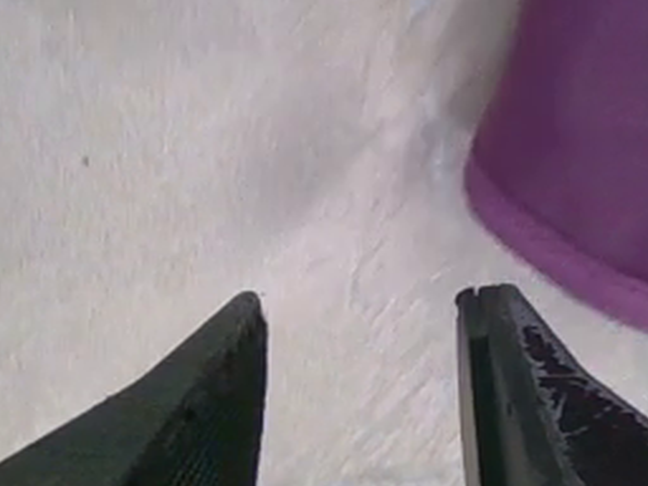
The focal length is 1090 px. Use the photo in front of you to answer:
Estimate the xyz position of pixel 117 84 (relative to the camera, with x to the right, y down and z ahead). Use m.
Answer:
(-0.034, -0.027, 0.187)

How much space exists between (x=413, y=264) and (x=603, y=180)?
0.051 meters

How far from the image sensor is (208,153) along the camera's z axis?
0.193 m

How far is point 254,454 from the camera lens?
13.9cm

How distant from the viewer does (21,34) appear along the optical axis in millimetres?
184

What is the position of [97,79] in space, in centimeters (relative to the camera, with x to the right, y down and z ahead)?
(-3.8, -2.8, 18.7)

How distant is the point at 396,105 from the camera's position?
7.22 inches

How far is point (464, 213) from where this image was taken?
194mm

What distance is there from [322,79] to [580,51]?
0.157 feet

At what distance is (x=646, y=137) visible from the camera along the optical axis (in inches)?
6.07

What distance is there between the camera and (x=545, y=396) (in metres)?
0.106

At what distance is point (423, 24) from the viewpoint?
174 millimetres

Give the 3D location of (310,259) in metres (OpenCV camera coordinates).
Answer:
(-0.002, 0.003, 0.203)

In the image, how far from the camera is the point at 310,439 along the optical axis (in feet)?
0.750
